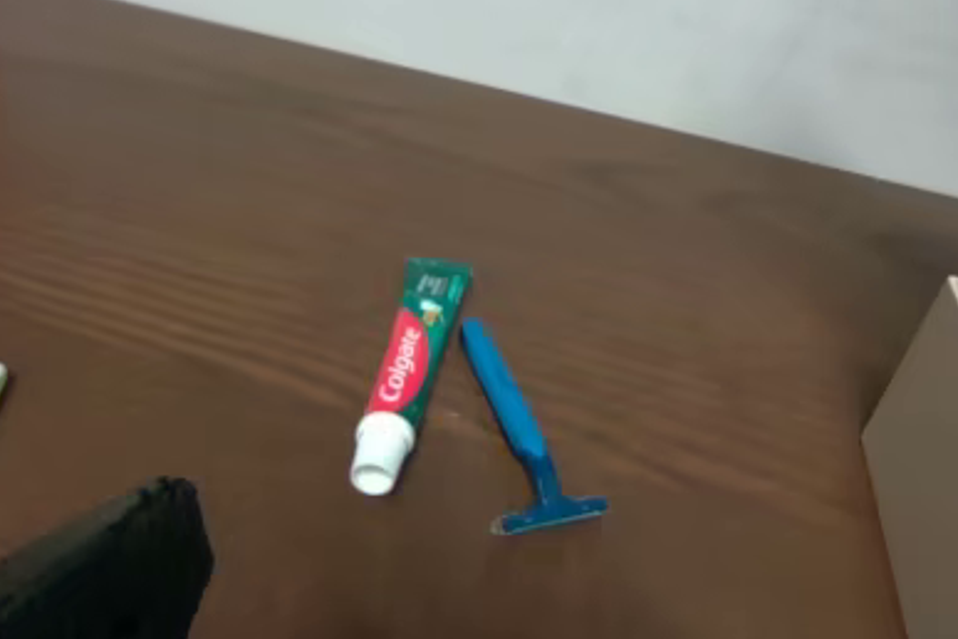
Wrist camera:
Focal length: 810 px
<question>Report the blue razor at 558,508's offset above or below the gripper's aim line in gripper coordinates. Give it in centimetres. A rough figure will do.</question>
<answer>Down 15 centimetres.</answer>
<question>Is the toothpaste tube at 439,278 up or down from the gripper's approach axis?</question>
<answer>Down.</answer>
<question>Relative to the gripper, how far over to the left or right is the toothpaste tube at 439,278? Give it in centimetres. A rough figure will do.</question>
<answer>Left 6 centimetres.</answer>
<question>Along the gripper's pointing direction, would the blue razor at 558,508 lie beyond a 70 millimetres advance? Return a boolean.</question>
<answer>True</answer>
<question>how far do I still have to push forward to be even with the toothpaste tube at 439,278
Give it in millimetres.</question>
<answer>268 millimetres.</answer>
